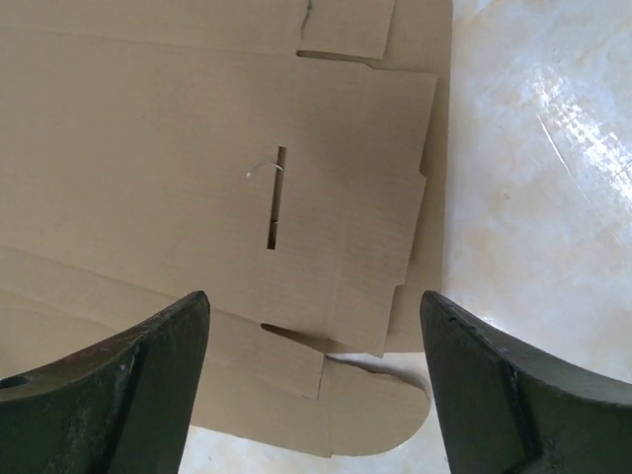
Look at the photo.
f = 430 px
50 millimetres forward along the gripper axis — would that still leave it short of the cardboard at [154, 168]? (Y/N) Y
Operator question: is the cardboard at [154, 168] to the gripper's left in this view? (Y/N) Y
